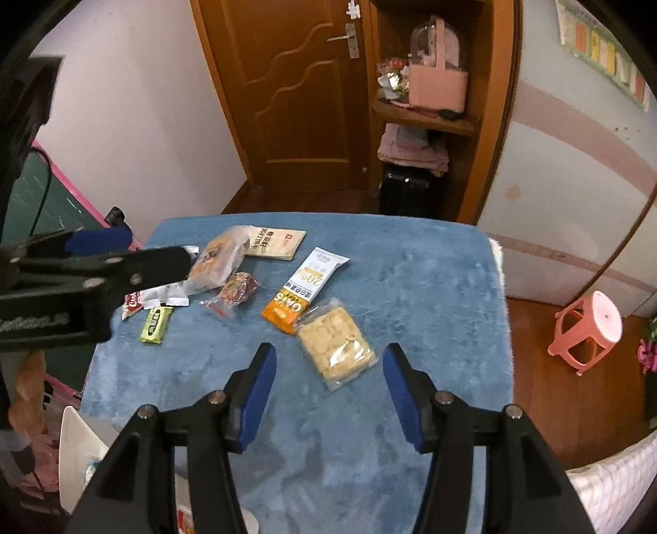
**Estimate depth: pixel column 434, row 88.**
around 51.7 cm

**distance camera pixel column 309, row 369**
around 27.2 cm

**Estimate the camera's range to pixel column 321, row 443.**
around 22.4 cm

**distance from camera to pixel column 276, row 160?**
around 144.1 cm

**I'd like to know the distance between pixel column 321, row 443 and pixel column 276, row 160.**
around 157.6 cm

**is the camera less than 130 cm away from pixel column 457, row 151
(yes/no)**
yes

